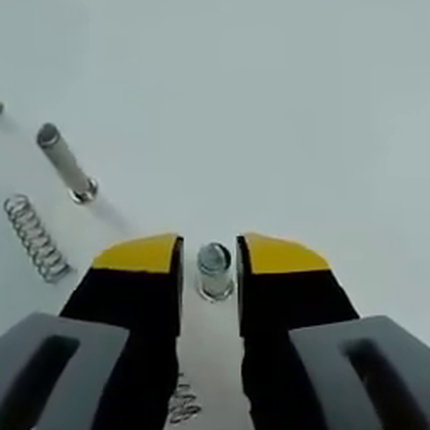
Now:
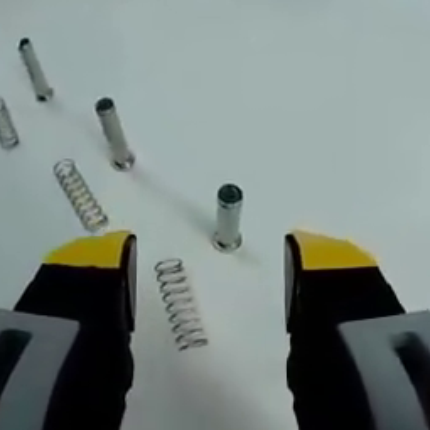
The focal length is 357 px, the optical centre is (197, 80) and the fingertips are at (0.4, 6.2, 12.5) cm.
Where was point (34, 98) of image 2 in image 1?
out of view
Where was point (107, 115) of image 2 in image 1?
[52, 145]
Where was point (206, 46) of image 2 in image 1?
[175, 36]
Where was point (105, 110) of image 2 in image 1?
[49, 140]
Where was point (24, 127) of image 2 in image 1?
out of view
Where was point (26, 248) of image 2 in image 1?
out of view
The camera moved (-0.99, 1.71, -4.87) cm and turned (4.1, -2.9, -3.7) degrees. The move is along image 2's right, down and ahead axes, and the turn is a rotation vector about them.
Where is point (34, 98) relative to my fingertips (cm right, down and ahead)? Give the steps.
Match in image 1: out of view, so can't triangulate
Estimated depth ~ 28.8 cm
Right of the camera ~ -14.2 cm
Down from the camera ~ 1.6 cm
Offset = (right, down, depth) - fingertips = (-14.2, 1.6, 28.8) - (0.4, 6.2, 12.5) = (-14.6, -4.6, 16.3) cm
Between the fingers? no
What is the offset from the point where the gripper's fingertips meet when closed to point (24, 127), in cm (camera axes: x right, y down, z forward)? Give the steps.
Match in image 1: out of view, so can't triangulate
Estimated depth ~ 26.4 cm
Right of the camera ~ -14.0 cm
Down from the camera ~ 3.8 cm
Offset = (right, down, depth) - fingertips = (-14.0, 3.8, 26.4) - (0.4, 6.2, 12.5) = (-14.4, -2.4, 13.9) cm
Between the fingers? no
